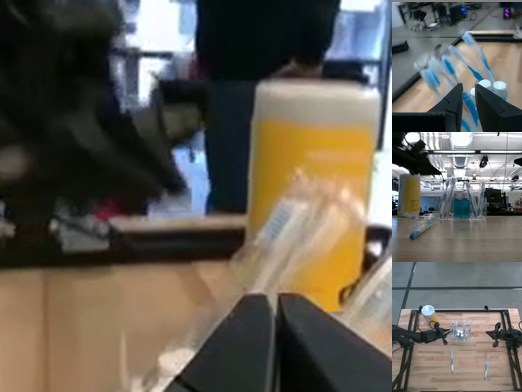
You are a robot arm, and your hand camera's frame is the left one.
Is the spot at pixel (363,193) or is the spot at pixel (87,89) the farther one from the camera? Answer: spot at pixel (363,193)
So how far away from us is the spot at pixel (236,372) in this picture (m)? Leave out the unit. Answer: 0.076
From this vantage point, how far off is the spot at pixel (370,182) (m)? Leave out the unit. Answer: 0.575
